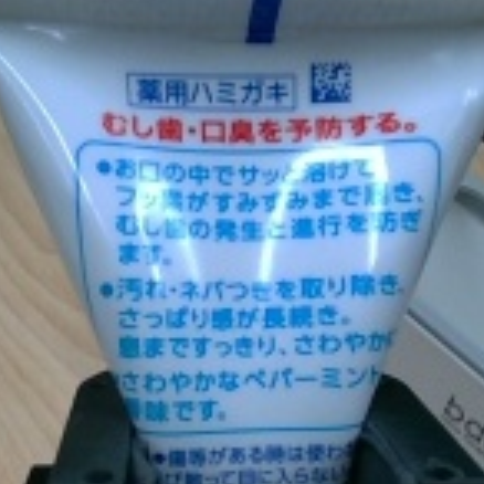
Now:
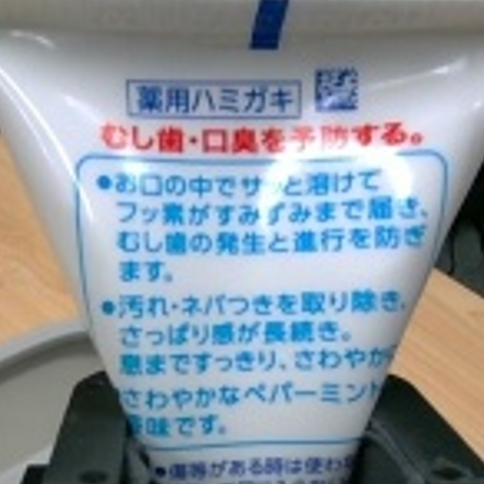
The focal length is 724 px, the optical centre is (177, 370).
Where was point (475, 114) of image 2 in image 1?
moved
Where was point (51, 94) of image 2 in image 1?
moved
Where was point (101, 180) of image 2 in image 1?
moved
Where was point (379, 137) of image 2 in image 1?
moved
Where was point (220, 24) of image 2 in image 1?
moved
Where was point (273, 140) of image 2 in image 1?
moved
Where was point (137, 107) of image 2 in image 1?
moved
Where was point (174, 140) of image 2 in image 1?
moved
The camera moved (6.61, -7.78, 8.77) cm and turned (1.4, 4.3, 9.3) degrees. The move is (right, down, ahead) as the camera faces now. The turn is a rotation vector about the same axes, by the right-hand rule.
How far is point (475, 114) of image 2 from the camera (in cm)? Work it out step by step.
In image 1: it moved, so can't triangulate
Estimated depth: about 7.5 cm
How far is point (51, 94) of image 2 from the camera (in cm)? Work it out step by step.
In image 1: it moved, so can't triangulate
Estimated depth: about 7.3 cm
